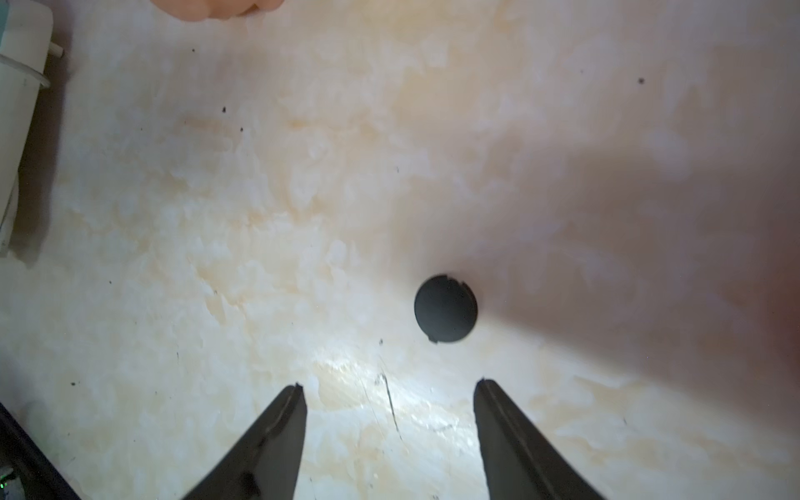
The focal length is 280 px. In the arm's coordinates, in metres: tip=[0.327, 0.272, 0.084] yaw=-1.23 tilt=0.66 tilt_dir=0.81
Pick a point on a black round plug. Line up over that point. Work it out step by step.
Black round plug: at (446, 309)
Spot straight below the gripper: (432, 348)
Error right in the picture ~ 0.010 m
Error up in the picture ~ 0.022 m
Picture right, in the arm's axes = (cos(yaw), sin(yaw)) = (cos(-1.23), sin(-1.23)) = (0.334, -0.942)
Picture up, in the arm's axes = (-sin(yaw), cos(yaw)) = (0.942, 0.334)
Move = error right * picture right + error up * picture up = 0.010 * (0.334, -0.942) + 0.022 * (0.942, 0.334) = (0.024, -0.002) m
Goal = tip + move = (0.327, 0.272) + (0.024, -0.002) = (0.351, 0.270) m
Length of the move = sqrt(0.024**2 + (-0.002)**2) = 0.024 m
Lined up before moving (within 0.02 m)? 0.024 >= 0.02, so no
